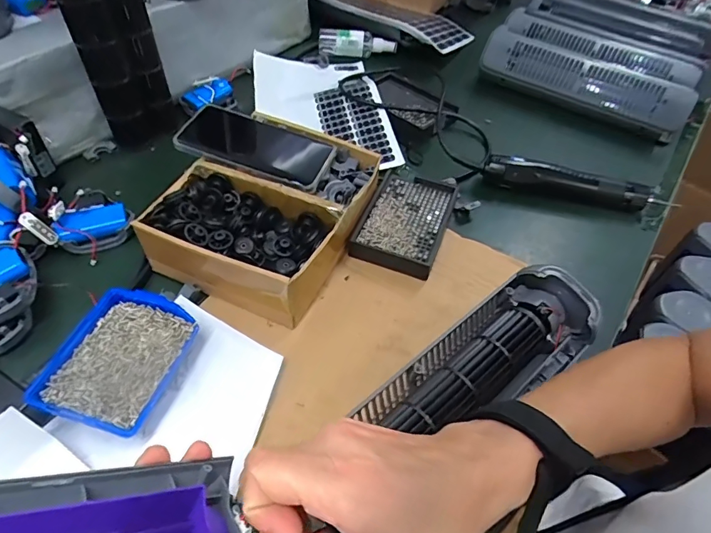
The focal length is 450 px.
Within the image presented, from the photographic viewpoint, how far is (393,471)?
19.8cm

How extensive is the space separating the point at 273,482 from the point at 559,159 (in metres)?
0.728

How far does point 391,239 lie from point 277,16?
1.635 feet

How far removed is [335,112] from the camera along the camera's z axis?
64.5 centimetres

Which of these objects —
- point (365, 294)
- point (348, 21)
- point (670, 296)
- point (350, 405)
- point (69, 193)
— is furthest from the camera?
point (348, 21)

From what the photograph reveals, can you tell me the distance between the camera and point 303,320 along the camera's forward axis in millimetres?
427

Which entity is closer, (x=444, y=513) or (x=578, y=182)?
(x=444, y=513)

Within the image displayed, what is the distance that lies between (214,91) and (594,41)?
0.649m

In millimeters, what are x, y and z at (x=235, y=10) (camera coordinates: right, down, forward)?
(-180, -385, 675)

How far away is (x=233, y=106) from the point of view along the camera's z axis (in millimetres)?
629

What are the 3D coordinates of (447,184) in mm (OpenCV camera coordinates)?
(111, -98, 541)

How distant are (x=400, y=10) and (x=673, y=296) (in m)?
0.737

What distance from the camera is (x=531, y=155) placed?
2.549 ft

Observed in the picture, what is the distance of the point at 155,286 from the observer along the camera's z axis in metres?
0.451

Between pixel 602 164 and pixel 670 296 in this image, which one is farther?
pixel 602 164

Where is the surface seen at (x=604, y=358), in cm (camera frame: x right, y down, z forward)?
(17.3, 6.4, 31.2)

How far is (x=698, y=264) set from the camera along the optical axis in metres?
0.637

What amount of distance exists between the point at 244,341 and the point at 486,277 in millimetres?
259

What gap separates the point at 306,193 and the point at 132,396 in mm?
231

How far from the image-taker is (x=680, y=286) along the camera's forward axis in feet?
2.096

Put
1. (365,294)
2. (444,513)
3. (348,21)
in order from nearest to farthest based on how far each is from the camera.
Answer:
(444,513), (365,294), (348,21)

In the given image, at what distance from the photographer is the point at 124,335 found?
14.59 inches

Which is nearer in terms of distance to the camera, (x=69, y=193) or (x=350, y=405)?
(x=350, y=405)
